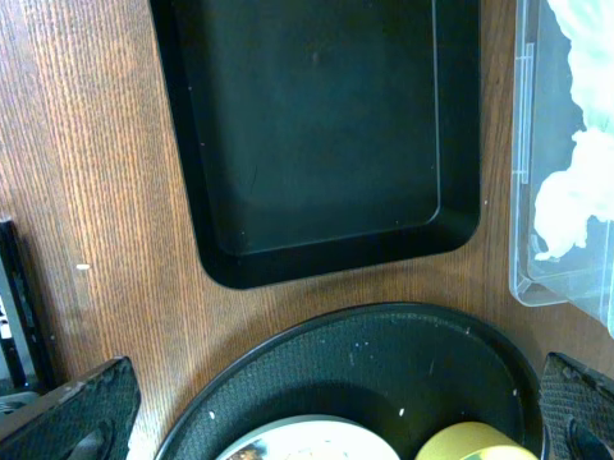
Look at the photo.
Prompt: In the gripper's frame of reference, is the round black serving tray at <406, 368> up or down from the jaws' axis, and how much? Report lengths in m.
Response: The gripper's vertical error to the round black serving tray at <406, 368>, expressed in its own frame, is 0.187 metres down.

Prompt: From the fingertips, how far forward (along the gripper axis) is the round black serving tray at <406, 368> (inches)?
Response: Around 7.6 inches forward.

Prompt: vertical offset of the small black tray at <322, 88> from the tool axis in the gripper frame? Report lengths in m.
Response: The TCP, moving up or down in the gripper frame to center on the small black tray at <322, 88>, needs to go 0.036 metres up.

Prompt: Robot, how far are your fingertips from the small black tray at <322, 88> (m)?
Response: Close to 0.225 metres.

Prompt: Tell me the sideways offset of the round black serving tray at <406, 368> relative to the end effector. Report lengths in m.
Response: 0.053 metres to the right to line up with the round black serving tray at <406, 368>.

